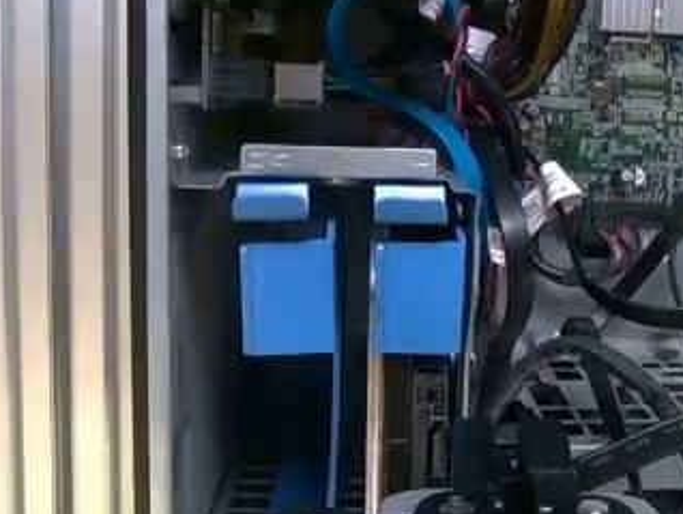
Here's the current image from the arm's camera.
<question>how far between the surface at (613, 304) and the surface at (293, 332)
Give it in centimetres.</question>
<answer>About 17.6 centimetres apart.</answer>
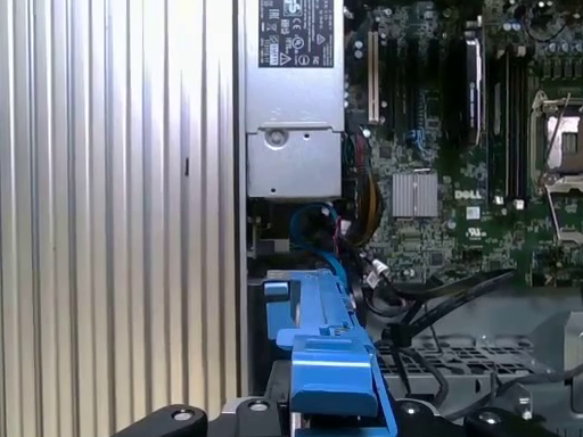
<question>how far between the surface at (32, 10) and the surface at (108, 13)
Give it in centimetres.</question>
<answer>About 8.1 centimetres apart.</answer>
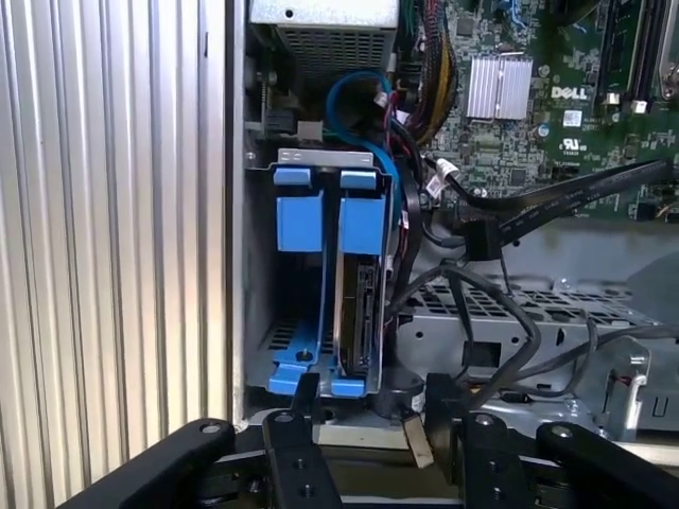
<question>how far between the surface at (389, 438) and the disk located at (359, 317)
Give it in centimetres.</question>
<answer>About 6.0 centimetres apart.</answer>
